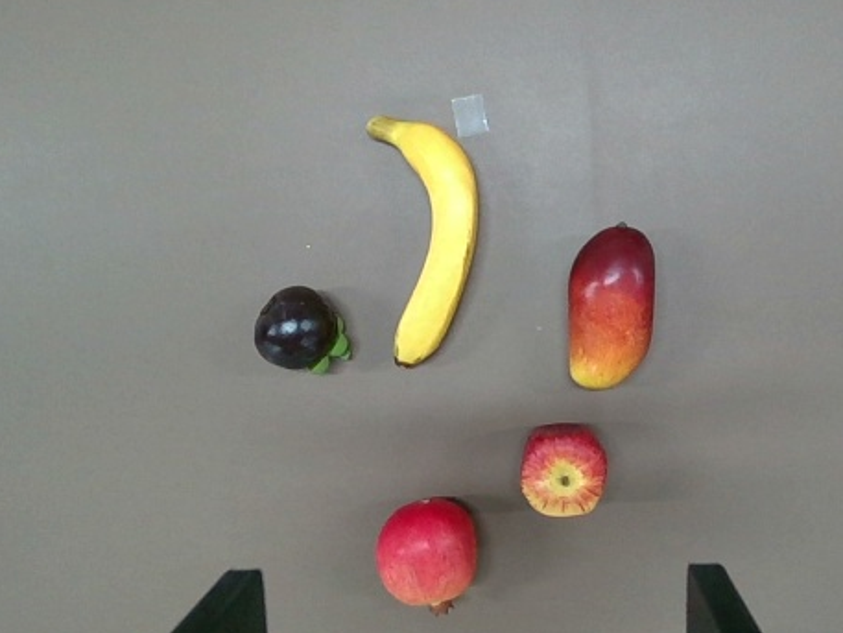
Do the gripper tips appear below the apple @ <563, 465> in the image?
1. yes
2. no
1
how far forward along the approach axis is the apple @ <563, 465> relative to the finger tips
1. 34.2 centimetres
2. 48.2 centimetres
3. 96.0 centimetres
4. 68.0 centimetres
1
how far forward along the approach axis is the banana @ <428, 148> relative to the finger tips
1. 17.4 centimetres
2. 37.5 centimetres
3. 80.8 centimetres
2
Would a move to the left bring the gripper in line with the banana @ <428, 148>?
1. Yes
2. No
1
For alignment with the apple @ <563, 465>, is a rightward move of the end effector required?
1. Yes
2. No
1
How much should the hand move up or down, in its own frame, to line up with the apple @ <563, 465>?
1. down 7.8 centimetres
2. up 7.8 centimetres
1
